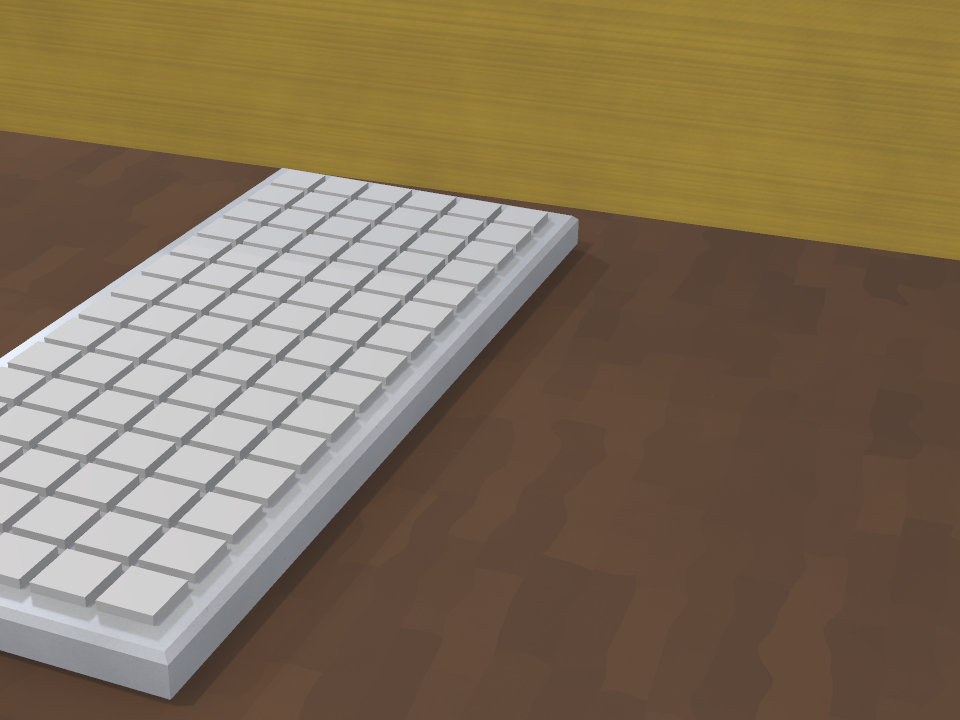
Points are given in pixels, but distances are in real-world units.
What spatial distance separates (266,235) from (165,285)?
0.054 meters

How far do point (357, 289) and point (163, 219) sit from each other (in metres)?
0.129

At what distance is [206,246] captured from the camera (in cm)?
58.0

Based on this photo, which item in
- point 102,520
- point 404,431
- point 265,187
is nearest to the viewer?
point 102,520

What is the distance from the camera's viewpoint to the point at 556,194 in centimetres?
93.4

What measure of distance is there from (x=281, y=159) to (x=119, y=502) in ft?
1.889

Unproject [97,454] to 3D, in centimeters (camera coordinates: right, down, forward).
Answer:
(-10.8, 2.7, 45.4)

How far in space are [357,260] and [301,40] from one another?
0.403m

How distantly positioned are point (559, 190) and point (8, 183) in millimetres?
353

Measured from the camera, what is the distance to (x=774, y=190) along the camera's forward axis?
35.14 inches

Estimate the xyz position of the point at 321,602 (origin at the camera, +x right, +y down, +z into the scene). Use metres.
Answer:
(-0.041, 0.063, 0.417)

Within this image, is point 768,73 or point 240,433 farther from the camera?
point 768,73

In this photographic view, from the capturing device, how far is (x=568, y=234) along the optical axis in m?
0.615

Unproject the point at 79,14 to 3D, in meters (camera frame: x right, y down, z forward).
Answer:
(-0.244, -0.210, 0.978)

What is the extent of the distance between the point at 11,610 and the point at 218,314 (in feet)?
0.536

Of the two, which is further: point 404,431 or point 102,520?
point 404,431

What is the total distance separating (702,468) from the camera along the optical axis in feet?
1.581

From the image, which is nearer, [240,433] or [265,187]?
[240,433]

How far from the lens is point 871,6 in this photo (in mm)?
834

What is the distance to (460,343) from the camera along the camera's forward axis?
52.5 centimetres

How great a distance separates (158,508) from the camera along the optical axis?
42.4 centimetres

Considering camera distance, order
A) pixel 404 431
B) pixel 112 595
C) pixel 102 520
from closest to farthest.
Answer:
1. pixel 112 595
2. pixel 102 520
3. pixel 404 431

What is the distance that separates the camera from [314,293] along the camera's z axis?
546mm
